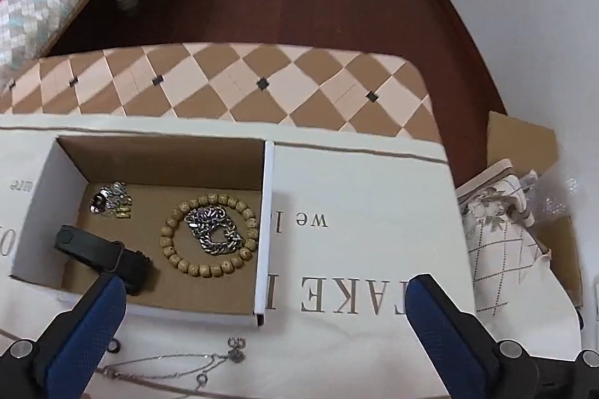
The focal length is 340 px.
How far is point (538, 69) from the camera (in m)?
0.673
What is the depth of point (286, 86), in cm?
35.7
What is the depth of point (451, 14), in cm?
116.6
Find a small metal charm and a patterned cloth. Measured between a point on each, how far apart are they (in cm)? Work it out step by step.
Small metal charm: at (207, 219), depth ≈ 27.7 cm
Patterned cloth: at (34, 12), depth ≈ 48.5 cm
Offset across the image ≈ 53.9 cm
Depth offset = 48.5 - 27.7 = 20.8 cm
Straight-line distance = √(offset across the image² + depth offset²) = √(53.9² + 20.8²) = 57.8 cm
